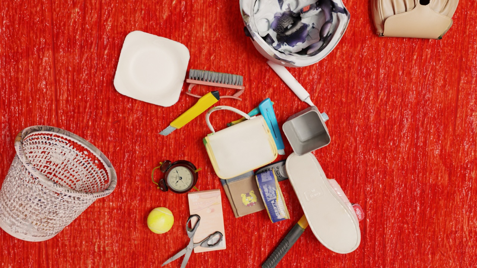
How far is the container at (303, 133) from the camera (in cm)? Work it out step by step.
Edge pixels: (297, 112), (315, 150)
Actual size across the line of sight ≈ 10.2 cm
Apparent size = √((315 − 297)² + (150 − 112)²) = 42 px
Focal length ≈ 340 px
Distance from the camera = focal length × actual size ÷ apparent size = 340 × 10.2 ÷ 42 = 82.6 cm
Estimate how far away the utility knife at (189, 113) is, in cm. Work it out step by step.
Edge pixels: (161, 134), (219, 92)
Actual size across the line of sight ≈ 17.8 cm
Apparent size = √((219 − 161)² + (134 − 92)²) = 72 px
Distance from the camera = focal length × actual size ÷ apparent size = 340 × 17.8 ÷ 72 = 84.1 cm
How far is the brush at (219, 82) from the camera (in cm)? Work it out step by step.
Edge pixels: (186, 82), (244, 88)
Actual size across the line of sight ≈ 14.7 cm
Apparent size = √((244 − 186)² + (88 − 82)²) = 58 px
Distance from the camera = focal length × actual size ÷ apparent size = 340 × 14.7 ÷ 58 = 86.2 cm
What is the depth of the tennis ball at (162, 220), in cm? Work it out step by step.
Edge pixels: (146, 220), (174, 220)
Actual size across the line of sight ≈ 6.8 cm
Apparent size = 174 − 146 = 28 px
Distance from the camera = focal length × actual size ÷ apparent size = 340 × 6.8 ÷ 28 = 82.6 cm
